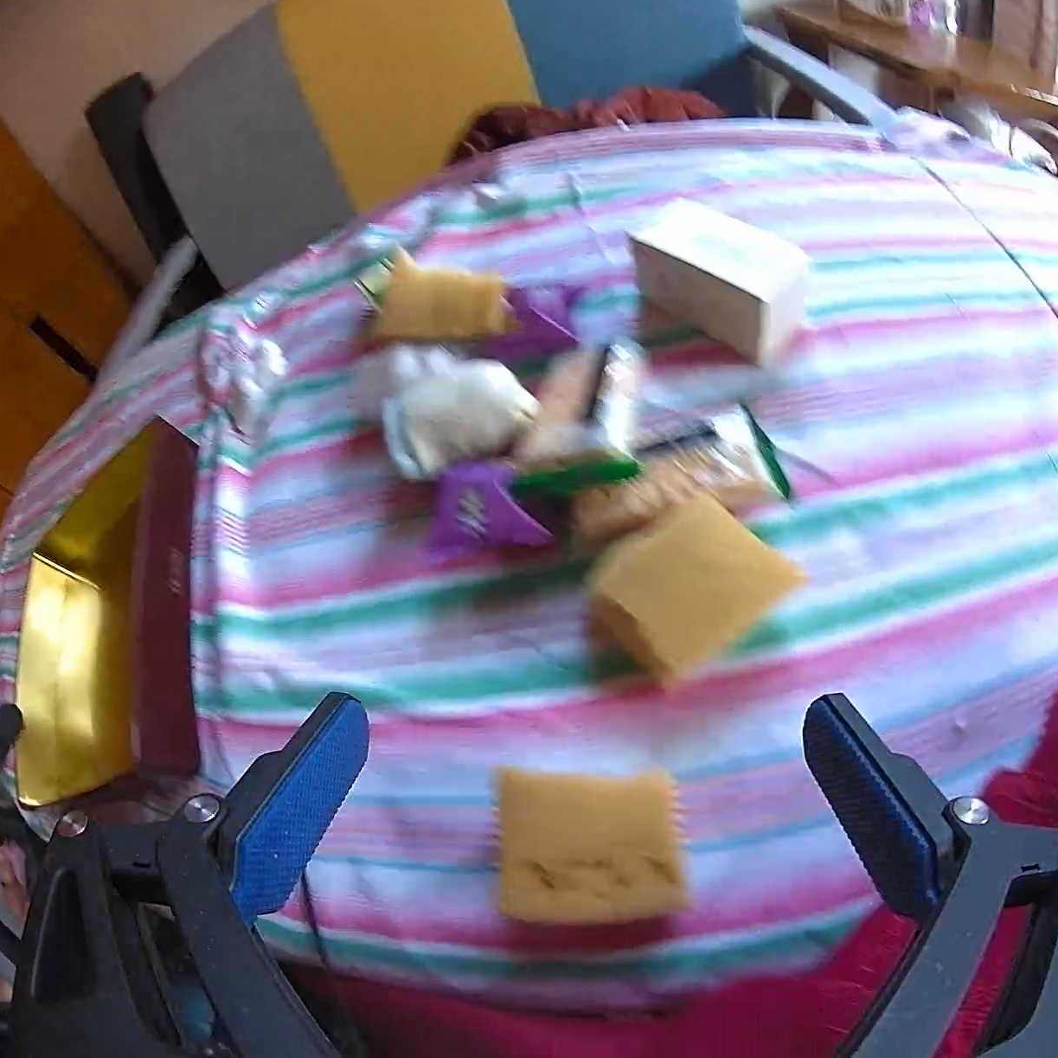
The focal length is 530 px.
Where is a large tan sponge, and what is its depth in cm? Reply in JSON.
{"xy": [684, 587], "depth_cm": 19.2}
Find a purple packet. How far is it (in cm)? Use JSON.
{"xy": [541, 310], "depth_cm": 28.1}
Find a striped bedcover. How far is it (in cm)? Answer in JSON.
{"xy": [1016, 439], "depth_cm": 21.9}
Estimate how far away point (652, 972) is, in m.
0.158
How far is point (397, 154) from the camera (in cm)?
70.8
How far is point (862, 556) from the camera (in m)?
0.216
